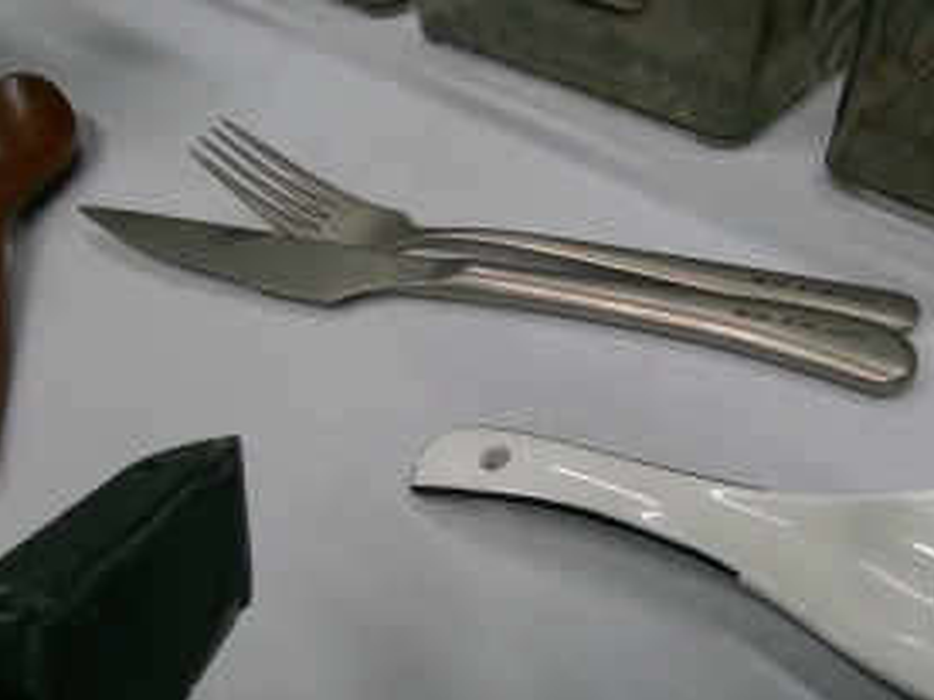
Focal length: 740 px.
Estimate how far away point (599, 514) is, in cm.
13.9
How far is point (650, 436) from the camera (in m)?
0.155
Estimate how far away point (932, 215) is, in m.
0.186
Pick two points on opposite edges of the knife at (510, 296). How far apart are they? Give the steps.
Actual size: about 21.4 cm
Endpoints: (113, 232), (915, 362)
Size in pixels = sqrt((915 - 113)^2 + (362 - 232)^2) = 812 px
